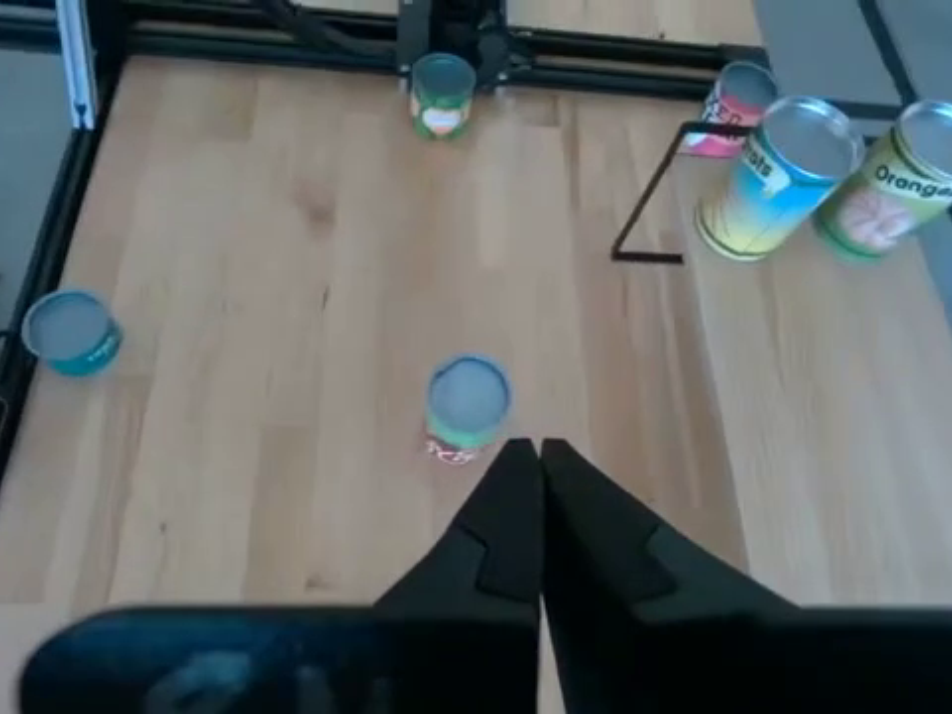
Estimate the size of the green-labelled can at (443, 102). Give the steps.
Physical size ≈ 8.3 cm
Opposite edges: (443, 54), (443, 137)
Size in the image = 137 − 54 = 83 px
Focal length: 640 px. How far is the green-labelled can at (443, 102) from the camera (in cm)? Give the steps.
Depth = focal length × physical size / size in the image = 640 × 8.3 / 83 = 64.0 cm
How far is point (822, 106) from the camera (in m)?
0.420
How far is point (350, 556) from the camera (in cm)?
49.7
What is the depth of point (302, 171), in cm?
64.6
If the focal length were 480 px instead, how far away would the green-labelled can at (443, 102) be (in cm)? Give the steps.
Depth = focal length × physical size / size in the image = 480 × 8.3 / 83 = 48.0 cm
